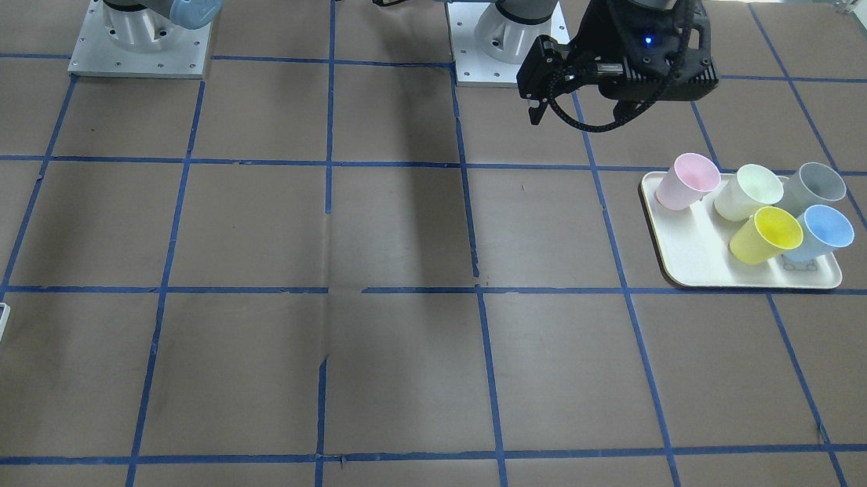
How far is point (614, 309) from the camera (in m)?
0.860
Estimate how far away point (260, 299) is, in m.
0.838
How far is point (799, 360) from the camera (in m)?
0.832
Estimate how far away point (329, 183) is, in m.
0.950
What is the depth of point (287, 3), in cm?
116.7
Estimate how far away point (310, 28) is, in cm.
114.1
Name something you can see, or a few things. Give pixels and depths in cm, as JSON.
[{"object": "blue plastic cup on tray", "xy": [825, 230], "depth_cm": 89.0}, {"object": "grey plastic cup", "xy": [816, 183], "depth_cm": 92.7}, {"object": "yellow plastic cup", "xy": [773, 231], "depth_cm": 88.7}, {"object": "cream plastic tray", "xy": [692, 243], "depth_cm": 92.1}, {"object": "pale green plastic cup", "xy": [753, 187], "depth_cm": 92.8}, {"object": "pink plastic cup", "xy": [691, 176], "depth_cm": 94.0}]
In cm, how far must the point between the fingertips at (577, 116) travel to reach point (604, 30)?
13.9
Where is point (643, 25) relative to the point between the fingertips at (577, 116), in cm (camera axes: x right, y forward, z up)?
-0.5, -15.3, 4.5
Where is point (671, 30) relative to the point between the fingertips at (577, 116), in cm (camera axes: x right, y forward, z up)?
0.8, -16.7, 3.7
